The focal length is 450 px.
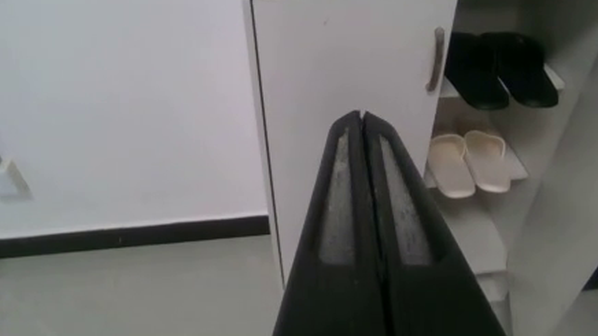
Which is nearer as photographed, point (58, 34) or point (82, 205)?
point (58, 34)

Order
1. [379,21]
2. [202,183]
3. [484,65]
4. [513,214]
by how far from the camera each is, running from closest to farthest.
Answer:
[379,21], [484,65], [513,214], [202,183]

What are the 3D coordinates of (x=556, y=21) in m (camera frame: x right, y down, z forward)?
(0.481, -0.275, 0.798)

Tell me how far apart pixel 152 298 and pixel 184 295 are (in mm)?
82

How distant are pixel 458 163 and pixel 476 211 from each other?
28.0 centimetres

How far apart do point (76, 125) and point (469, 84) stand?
2.788ft

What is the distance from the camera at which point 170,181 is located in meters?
1.184

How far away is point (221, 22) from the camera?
2.944 ft

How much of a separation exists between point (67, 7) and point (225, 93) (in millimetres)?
342

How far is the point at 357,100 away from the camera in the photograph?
2.202 ft

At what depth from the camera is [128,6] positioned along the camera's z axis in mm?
862

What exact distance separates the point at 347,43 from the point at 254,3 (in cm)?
13.6

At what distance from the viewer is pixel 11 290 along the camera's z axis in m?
1.256

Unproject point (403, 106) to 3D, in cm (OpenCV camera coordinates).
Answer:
(16.5, -9.7, 69.2)

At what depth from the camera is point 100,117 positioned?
40.58 inches

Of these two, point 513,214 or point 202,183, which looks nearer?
point 513,214

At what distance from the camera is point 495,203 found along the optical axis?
44.02 inches

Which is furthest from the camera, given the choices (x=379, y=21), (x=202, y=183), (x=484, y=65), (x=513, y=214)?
(x=202, y=183)

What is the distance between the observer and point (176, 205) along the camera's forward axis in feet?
4.089

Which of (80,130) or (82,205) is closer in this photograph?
(80,130)

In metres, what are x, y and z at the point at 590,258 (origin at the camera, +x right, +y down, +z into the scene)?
(0.508, 0.158, 0.757)

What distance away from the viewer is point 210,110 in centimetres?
104.0

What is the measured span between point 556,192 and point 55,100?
41.47 inches
